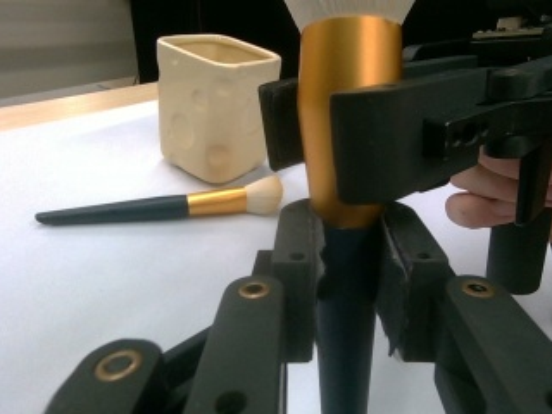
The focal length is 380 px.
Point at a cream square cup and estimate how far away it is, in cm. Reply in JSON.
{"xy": [216, 68], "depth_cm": 27.2}
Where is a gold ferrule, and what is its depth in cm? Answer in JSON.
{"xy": [221, 202], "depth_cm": 29.4}
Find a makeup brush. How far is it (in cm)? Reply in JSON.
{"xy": [254, 199], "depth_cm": 30.0}
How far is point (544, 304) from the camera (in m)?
0.29
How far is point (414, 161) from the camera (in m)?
0.08
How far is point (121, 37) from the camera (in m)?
1.50
